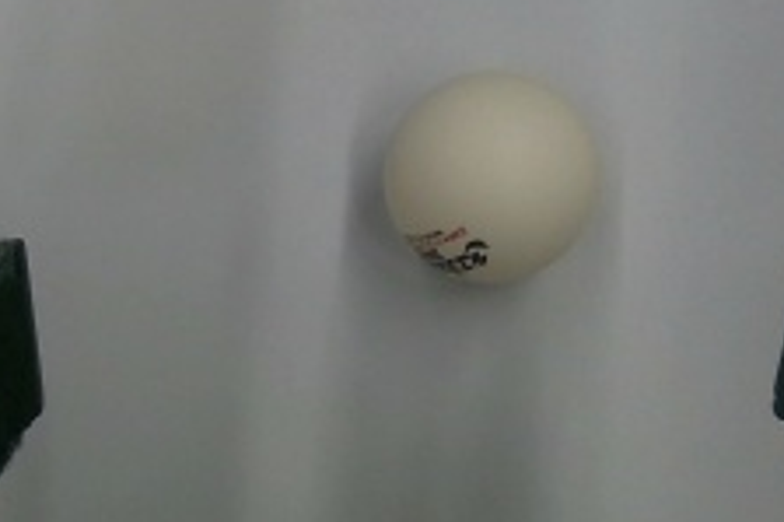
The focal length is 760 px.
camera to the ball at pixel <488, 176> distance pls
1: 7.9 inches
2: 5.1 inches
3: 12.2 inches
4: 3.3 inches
2
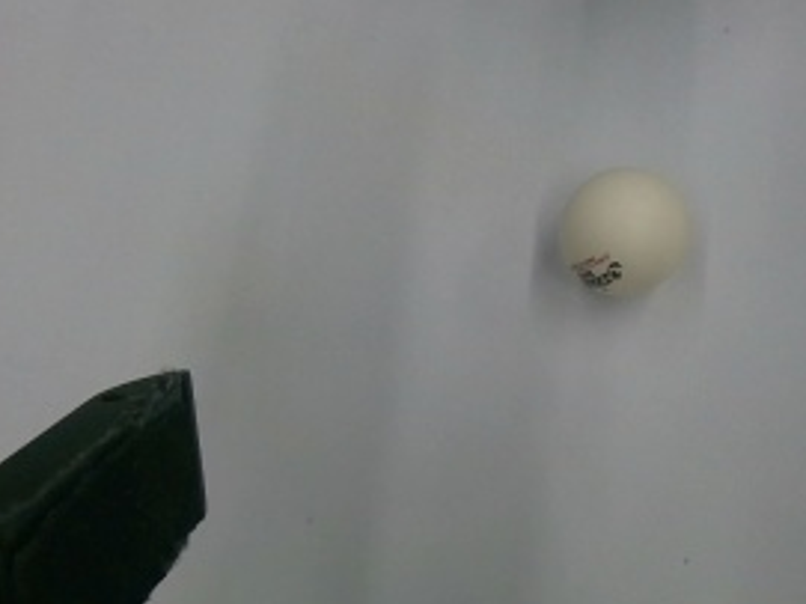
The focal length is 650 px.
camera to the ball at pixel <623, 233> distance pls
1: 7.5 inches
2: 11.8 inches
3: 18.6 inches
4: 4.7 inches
1
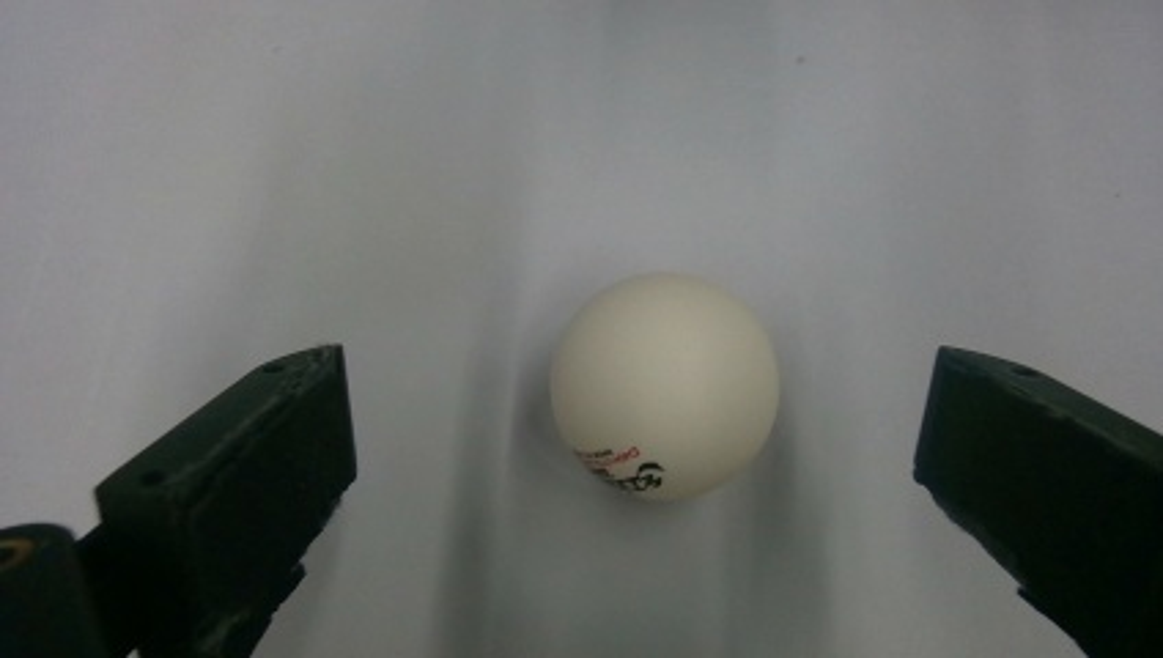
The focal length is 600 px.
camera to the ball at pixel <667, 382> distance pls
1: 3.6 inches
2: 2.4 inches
1
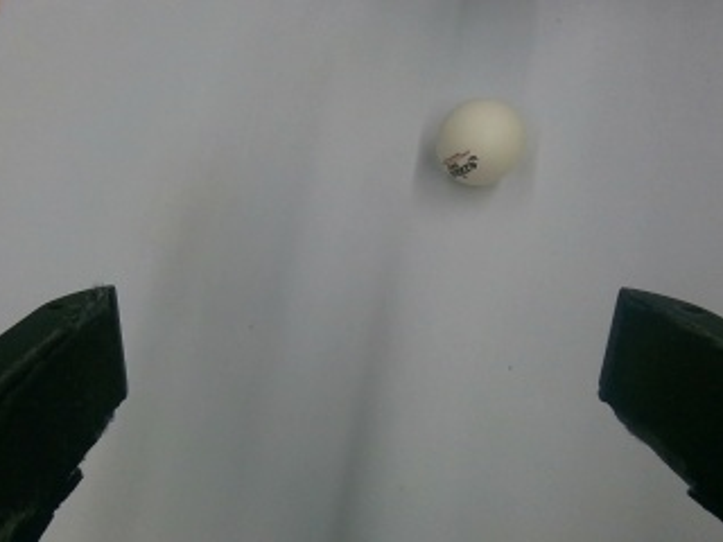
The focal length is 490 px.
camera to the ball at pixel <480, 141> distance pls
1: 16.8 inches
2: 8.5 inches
2
